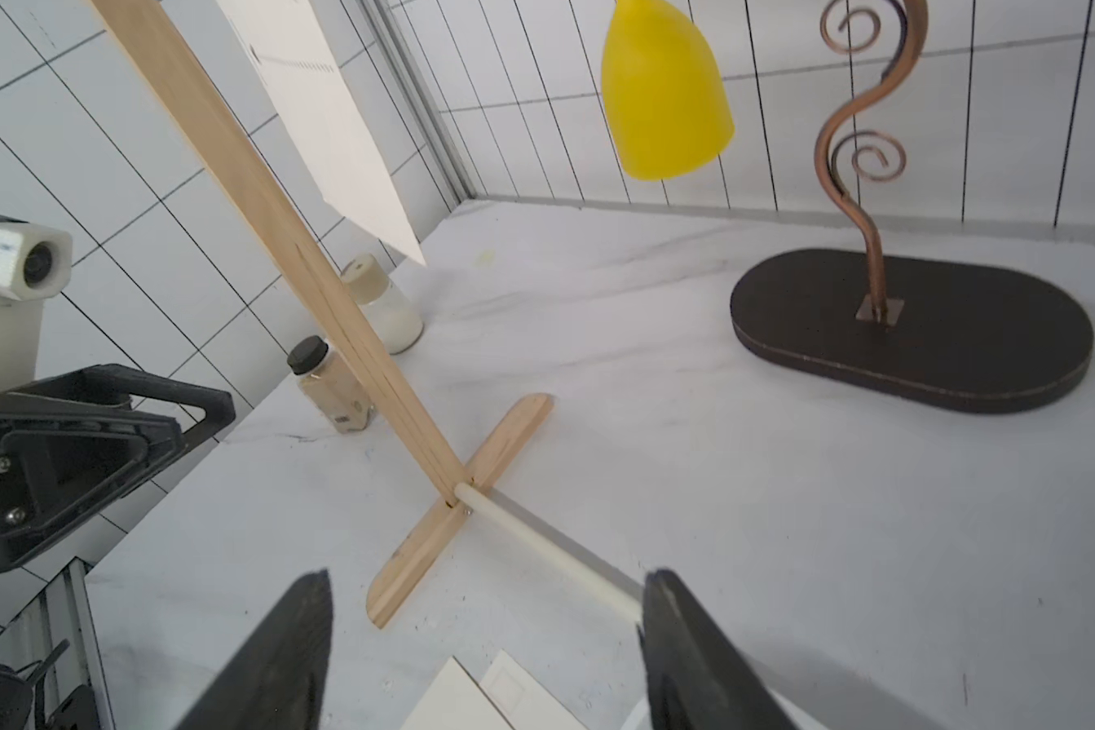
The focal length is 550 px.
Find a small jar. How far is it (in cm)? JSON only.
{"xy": [390, 310], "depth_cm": 66.9}
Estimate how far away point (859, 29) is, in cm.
44.7
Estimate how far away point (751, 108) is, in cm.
54.9
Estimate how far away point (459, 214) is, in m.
0.909
